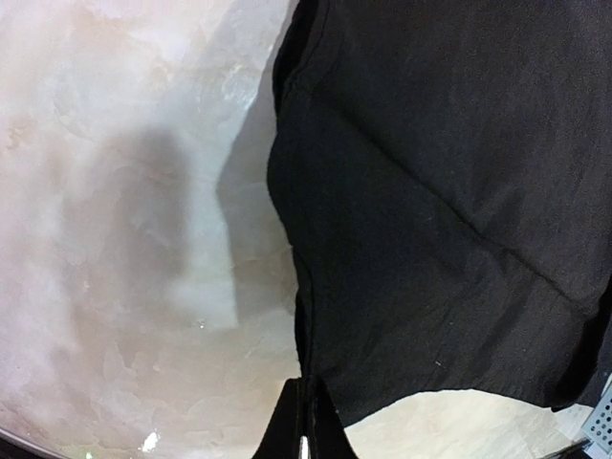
From the viewpoint of this photo, the spot at pixel (x=431, y=301) is one hundred fifty-one millimetres away.
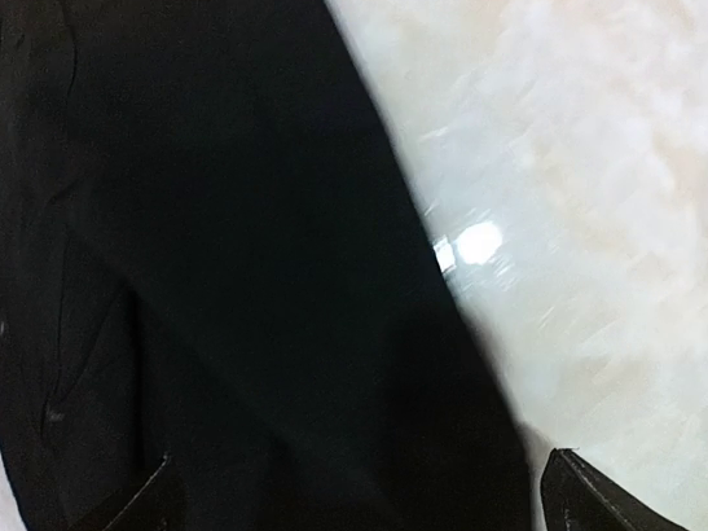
From the viewpoint of this photo, the spot at pixel (x=646, y=338) is one hundred forty-one millimetres away.
